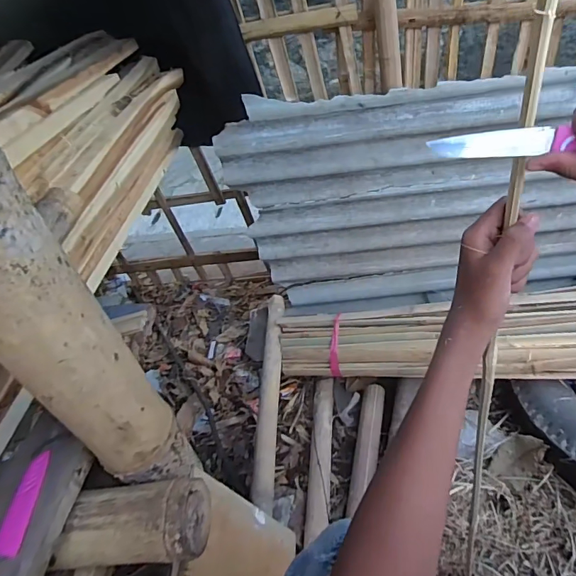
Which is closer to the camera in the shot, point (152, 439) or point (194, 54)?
point (152, 439)

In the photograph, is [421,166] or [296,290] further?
[296,290]

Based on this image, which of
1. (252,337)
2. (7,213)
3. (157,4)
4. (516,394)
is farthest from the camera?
(252,337)

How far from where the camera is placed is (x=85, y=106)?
77.1cm

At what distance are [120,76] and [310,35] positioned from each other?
432 millimetres

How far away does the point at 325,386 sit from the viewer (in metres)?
1.128

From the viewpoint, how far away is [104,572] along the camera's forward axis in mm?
577

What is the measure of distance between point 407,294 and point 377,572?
2.817 ft

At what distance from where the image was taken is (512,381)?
925 mm

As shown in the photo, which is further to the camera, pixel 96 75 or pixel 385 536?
pixel 96 75

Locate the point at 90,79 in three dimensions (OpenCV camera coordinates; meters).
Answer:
(-0.360, -0.394, 0.804)

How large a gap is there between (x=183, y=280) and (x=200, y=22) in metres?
0.890

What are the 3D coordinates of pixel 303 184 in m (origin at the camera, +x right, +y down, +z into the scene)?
(0.045, -0.260, 1.027)

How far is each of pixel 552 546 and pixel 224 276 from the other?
112.3cm

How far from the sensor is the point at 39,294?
0.370m

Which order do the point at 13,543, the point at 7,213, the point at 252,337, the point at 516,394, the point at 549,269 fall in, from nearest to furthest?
the point at 7,213
the point at 13,543
the point at 516,394
the point at 549,269
the point at 252,337

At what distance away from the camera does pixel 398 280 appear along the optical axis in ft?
3.719

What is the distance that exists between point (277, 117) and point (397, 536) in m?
0.823

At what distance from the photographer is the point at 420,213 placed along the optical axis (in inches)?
39.64

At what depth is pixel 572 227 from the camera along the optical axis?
96.6 centimetres

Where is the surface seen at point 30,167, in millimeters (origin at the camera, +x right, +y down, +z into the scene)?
(-364, -181, 653)

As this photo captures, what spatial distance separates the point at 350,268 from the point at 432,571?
0.834 m

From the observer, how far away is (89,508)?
541mm
